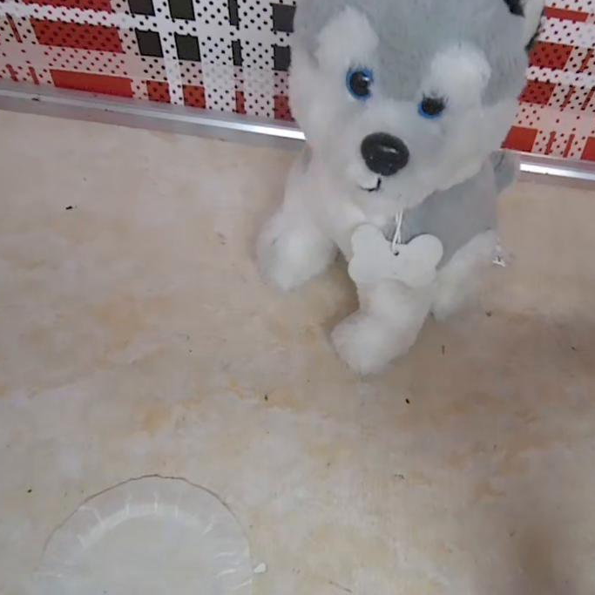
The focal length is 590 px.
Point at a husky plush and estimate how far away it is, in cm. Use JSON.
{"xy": [419, 10], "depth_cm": 24.7}
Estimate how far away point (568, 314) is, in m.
0.45
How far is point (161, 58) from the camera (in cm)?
49.2
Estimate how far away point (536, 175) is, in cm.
51.5
